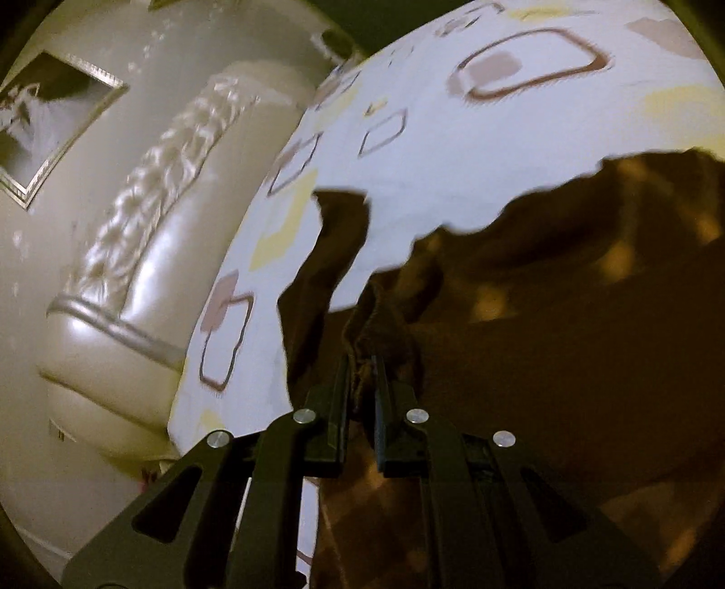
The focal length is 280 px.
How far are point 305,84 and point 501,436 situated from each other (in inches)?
63.67

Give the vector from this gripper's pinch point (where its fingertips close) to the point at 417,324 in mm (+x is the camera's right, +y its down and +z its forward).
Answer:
(41, -11, 77)

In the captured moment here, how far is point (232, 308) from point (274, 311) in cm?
21.4

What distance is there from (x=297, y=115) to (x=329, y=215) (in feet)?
3.490

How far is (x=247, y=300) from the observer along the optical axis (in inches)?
20.65

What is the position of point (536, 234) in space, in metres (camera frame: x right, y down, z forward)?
(0.124, -0.040, 0.166)

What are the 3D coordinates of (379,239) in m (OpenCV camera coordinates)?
(0.020, -0.057, 0.309)

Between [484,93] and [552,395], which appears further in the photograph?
[484,93]

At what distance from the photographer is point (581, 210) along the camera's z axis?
139mm

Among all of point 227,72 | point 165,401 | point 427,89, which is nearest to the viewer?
point 427,89

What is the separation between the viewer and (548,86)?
20.5 cm

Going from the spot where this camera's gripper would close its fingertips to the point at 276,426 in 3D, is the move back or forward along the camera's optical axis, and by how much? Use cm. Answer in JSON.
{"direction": "back", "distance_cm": 5.4}

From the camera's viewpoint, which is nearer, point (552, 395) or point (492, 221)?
point (552, 395)

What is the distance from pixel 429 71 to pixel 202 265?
831mm

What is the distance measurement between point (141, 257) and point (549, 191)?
981mm

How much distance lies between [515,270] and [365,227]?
197 mm

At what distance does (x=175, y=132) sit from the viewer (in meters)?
0.822

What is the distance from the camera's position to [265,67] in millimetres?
1061

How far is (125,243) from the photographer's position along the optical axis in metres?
0.659

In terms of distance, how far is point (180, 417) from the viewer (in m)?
0.557

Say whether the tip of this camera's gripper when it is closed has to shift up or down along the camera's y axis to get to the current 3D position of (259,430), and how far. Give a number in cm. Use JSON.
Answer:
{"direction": "down", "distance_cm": 14.5}

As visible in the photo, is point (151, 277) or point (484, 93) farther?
point (151, 277)

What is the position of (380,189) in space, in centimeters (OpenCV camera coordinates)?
(2.7, -13.4, 35.4)

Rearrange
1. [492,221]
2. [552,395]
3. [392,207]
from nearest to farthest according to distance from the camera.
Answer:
[552,395]
[492,221]
[392,207]

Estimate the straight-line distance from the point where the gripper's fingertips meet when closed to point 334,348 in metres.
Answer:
0.149

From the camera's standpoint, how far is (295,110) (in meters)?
1.106

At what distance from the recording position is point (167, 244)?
0.733 m
